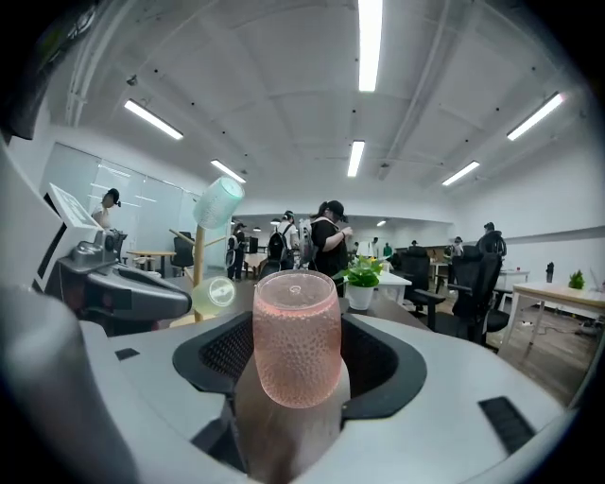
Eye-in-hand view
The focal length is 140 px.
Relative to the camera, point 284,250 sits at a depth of 6 ft.
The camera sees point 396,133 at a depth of 8 ft.
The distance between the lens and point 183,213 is 10 ft.
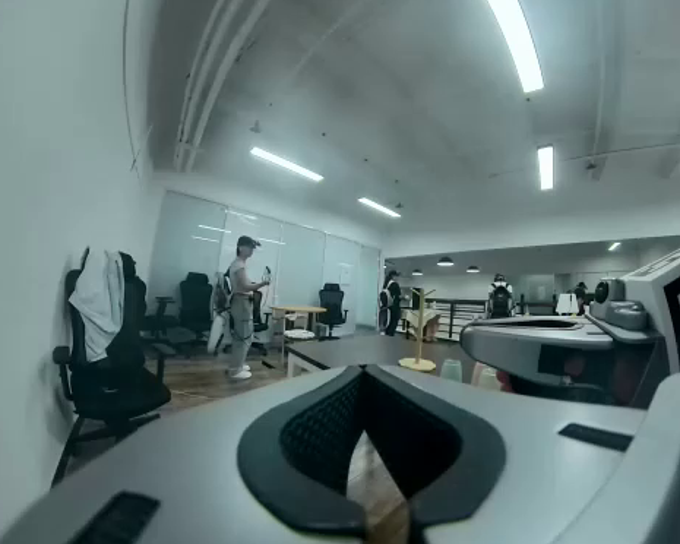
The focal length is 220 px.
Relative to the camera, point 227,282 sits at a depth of 8 ft.
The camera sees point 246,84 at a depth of 8 ft.
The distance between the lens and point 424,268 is 21 ft.
